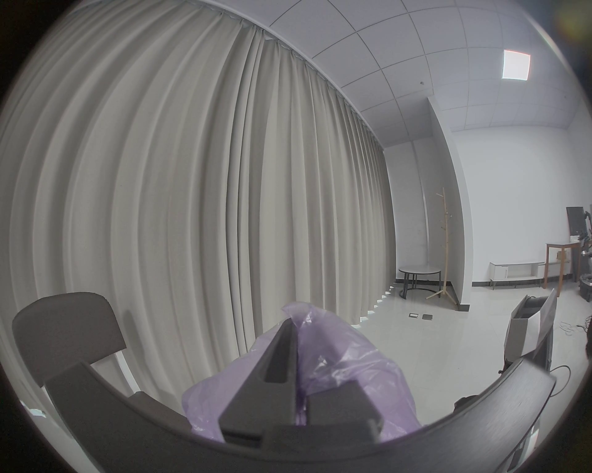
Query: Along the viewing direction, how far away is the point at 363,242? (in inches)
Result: Around 65 in
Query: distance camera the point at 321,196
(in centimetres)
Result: Around 111 cm
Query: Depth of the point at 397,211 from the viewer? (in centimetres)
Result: Around 281 cm
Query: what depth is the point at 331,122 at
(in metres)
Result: Around 1.37 m
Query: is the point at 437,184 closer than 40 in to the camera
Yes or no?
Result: No
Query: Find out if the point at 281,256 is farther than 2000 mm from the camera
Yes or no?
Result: No
